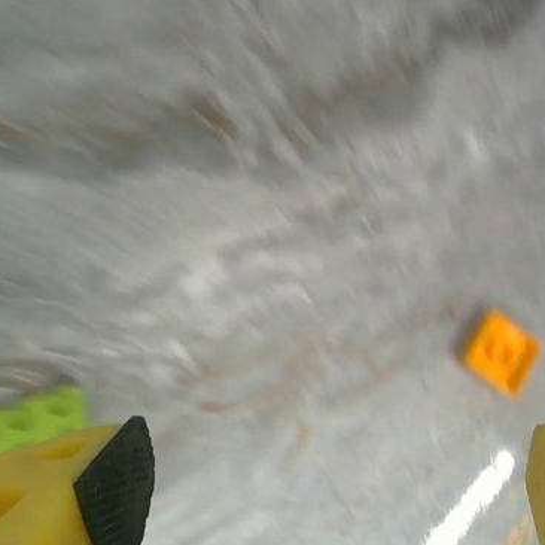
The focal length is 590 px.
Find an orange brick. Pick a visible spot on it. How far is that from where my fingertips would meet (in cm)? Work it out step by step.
Where the fingertips would meet: at (335, 457), depth ≈ 9.3 cm
Orange brick: at (501, 349), depth ≈ 30.2 cm
Ahead = object depth - fingertip depth = 30.2 - 9.3 = 20.9 cm
Right of the fingertips ≈ 8.8 cm
Down from the fingertips ≈ 2.3 cm
Straight-line distance = √(ahead² + right² + down²) = √(20.9² + 8.8² + 2.3²) = 22.8 cm
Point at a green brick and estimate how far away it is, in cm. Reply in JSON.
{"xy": [5, 425], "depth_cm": 24.1}
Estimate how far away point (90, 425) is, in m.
0.259
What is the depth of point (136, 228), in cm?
28.5
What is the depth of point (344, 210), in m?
0.311
